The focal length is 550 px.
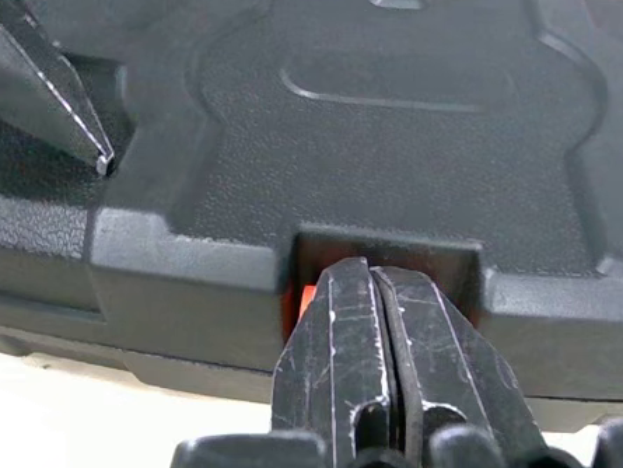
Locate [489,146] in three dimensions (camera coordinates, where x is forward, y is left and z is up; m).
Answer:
(0.124, -0.040, 0.020)

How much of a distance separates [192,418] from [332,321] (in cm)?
7.3

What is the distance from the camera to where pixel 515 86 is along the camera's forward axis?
140mm

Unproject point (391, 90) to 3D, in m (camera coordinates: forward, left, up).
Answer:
(0.138, -0.020, 0.035)

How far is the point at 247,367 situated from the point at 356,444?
0.074 m

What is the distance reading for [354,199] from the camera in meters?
0.112

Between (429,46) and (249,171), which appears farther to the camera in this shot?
(429,46)

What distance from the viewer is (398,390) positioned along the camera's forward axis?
0.222ft

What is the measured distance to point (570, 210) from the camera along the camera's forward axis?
0.364 feet

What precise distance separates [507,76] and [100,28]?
0.109m

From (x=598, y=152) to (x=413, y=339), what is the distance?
0.078 meters

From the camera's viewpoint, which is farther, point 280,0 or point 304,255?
point 280,0

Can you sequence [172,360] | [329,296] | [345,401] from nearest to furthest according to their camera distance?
[345,401] → [329,296] → [172,360]

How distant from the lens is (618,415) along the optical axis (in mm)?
126

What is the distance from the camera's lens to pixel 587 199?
113mm

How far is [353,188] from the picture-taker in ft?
0.376

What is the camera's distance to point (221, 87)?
138mm

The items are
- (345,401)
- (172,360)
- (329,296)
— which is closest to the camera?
(345,401)

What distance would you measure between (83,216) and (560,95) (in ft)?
0.376

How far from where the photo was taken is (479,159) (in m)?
0.121

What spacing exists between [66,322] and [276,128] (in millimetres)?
65

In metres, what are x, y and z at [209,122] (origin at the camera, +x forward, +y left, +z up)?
(0.128, 0.023, 0.025)

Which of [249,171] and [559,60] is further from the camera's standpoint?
[559,60]
